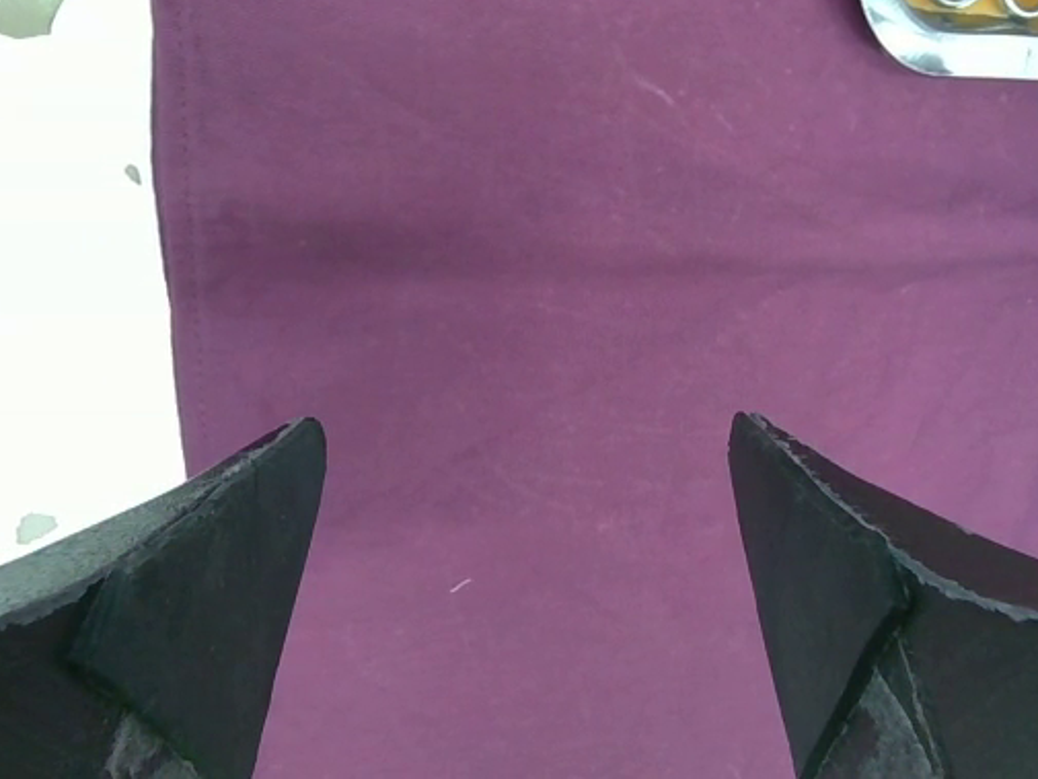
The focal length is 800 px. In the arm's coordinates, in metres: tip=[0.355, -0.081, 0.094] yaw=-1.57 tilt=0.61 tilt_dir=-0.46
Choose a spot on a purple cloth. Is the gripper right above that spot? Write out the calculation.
Purple cloth: pixel (551, 167)
Spot straight below the gripper: (454, 296)
Gap right in the picture ≈ 0.028 m
Gap up in the picture ≈ 0.035 m
Picture right, in the arm's axes = (cos(yaw), sin(yaw)) = (cos(-1.57), sin(-1.57)) = (0.001, -1.000)
Picture up, in the arm's axes = (-sin(yaw), cos(yaw)) = (1.000, 0.001)
Move = gap right * picture right + gap up * picture up = 0.028 * (0.001, -1.000) + 0.035 * (1.000, 0.001) = (0.035, -0.028) m
New position = tip + move = (0.355, -0.081) + (0.035, -0.028) = (0.390, -0.109) m
Distance to move = sqrt(0.035^2 + (-0.028)^2) = 0.045 m
Lined up (within 0.02 m)? 0.045 >= 0.02, so no
